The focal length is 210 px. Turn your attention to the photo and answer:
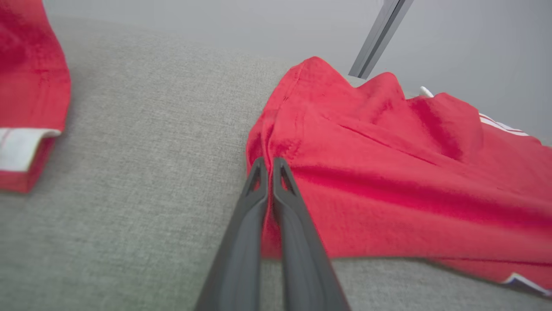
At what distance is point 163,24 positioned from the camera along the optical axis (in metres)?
0.547

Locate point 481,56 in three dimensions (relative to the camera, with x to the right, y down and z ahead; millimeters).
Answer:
(548, -245, 529)

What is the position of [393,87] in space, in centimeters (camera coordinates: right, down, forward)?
(13.6, -7.0, 23.7)

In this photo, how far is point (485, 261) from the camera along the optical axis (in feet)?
0.369

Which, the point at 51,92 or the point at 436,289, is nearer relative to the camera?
the point at 436,289

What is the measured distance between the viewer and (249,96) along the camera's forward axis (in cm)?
19.4

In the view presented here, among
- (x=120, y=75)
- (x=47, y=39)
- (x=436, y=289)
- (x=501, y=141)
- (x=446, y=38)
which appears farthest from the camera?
(x=446, y=38)

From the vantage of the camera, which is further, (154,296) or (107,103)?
(107,103)

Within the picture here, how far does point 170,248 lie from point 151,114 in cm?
9.8

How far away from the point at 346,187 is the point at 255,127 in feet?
0.240

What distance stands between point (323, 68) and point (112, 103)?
203 millimetres

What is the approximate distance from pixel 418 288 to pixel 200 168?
135 millimetres

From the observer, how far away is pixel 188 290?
8.7cm

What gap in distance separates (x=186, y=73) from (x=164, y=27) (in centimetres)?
47.9

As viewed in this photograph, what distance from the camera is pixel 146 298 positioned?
0.082m

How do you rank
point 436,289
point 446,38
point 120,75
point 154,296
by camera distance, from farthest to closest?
point 446,38 > point 120,75 > point 436,289 > point 154,296

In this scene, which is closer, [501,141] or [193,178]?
[193,178]

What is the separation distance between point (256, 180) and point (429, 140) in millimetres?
197

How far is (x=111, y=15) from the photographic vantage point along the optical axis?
0.545 meters

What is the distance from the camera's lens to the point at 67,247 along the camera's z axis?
3.42 inches

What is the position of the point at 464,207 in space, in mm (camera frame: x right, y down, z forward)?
(123, 38, 132)

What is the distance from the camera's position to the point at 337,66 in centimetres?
58.2

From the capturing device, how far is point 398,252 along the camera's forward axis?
111mm
